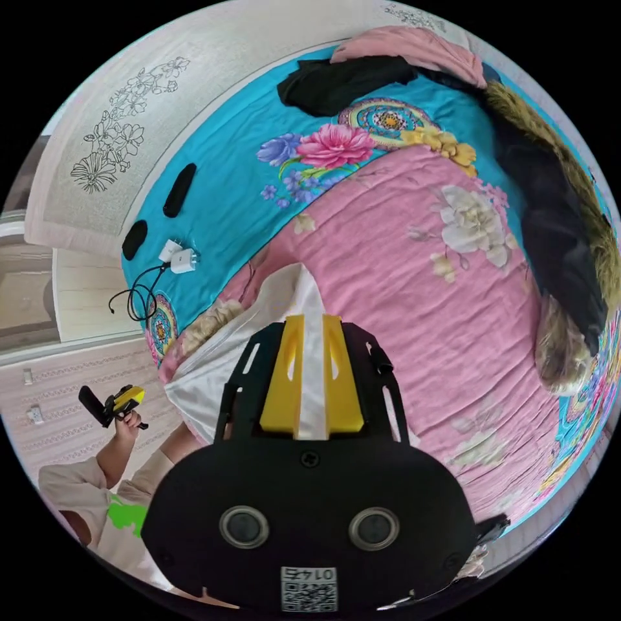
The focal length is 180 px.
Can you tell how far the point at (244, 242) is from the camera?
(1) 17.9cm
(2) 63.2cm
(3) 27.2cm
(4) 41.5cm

(3) 27.2cm

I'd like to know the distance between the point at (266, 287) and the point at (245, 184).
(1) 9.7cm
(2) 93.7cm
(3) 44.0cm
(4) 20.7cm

(4) 20.7cm

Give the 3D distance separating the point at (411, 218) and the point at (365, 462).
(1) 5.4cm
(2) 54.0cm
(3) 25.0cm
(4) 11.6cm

(3) 25.0cm

